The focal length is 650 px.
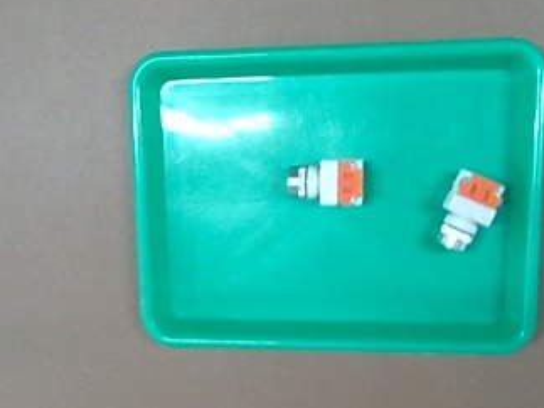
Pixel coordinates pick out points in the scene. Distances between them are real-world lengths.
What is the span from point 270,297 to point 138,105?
0.659 ft

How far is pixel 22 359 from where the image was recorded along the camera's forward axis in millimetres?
618

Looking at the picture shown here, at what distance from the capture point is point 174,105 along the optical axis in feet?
1.893

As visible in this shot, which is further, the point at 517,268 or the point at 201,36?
the point at 201,36

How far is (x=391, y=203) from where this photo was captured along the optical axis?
1.835 ft

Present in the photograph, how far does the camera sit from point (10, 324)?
0.616 m

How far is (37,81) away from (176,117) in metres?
0.130

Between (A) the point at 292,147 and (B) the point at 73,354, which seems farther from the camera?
(B) the point at 73,354

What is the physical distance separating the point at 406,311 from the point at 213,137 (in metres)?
0.227

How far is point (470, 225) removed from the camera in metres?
0.524

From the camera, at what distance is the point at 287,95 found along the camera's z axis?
56.4 cm

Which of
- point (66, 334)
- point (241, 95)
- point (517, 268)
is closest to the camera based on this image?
point (517, 268)

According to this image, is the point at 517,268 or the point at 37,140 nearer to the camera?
the point at 517,268

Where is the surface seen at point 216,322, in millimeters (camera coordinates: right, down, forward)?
(-50, 108, 585)

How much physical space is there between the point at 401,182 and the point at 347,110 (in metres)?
0.076

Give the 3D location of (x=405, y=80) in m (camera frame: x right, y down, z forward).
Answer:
(0.110, -0.101, 0.550)

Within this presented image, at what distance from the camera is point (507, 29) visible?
536mm

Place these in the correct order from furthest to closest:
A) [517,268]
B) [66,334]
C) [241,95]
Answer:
[66,334] > [241,95] > [517,268]

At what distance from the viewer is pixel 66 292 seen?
0.606 metres

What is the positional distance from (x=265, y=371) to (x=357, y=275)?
123 mm

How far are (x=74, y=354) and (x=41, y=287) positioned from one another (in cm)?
7.1

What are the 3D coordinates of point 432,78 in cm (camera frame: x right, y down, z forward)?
(13.1, -10.2, 54.6)

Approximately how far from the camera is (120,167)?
23.18 inches
